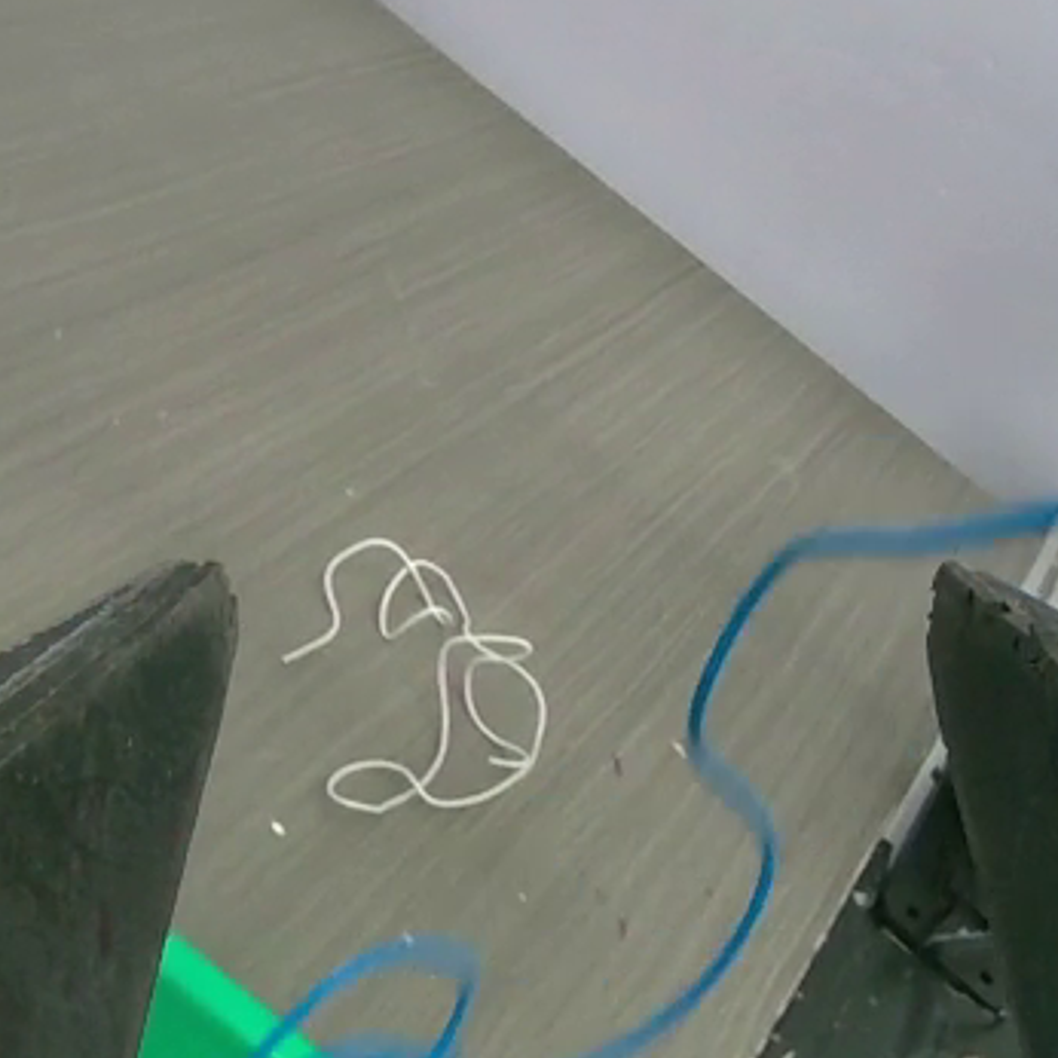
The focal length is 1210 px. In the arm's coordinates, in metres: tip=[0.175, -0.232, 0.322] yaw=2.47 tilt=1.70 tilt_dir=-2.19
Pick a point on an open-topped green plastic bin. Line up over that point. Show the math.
Open-topped green plastic bin: at (206, 1022)
Where the gripper would land: below the picture
Error right in the picture ≈ -0.008 m
Error up in the picture ≈ 0.034 m
Picture right, in the arm's axes = (cos(yaw), sin(yaw)) = (cos(2.47), sin(2.47)) = (-0.783, 0.622)
Picture up, in the arm's axes = (-sin(yaw), cos(yaw)) = (-0.622, -0.783)
Move = error right * picture right + error up * picture up = -0.008 * (-0.783, 0.622) + 0.034 * (-0.622, -0.783) = (-0.015, -0.032) m
New position = tip + move = (0.175, -0.232) + (-0.015, -0.032) = (0.160, -0.264) m
Distance to move = sqrt((-0.015)^2 + (-0.032)^2) = 0.035 m
Lined up before moving (within 0.02 m)? 0.035 >= 0.02, so no
